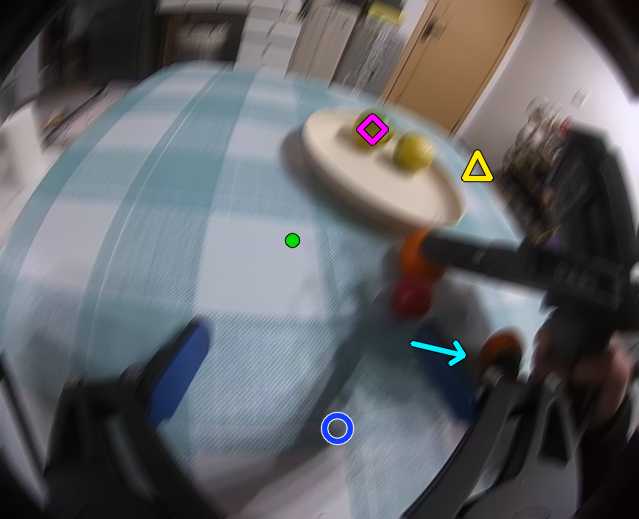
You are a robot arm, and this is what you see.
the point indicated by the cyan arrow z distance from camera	8.3cm
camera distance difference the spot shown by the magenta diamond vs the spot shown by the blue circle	16.7cm
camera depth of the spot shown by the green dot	19.1cm
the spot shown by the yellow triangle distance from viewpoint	192.6cm
